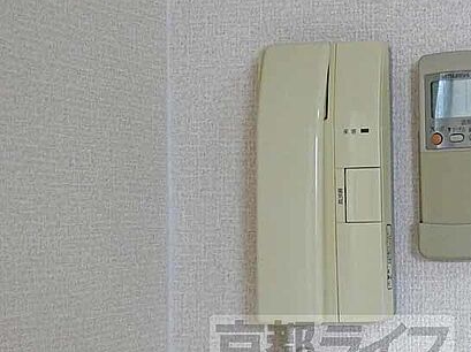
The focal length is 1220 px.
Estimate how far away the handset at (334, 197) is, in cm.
89.8
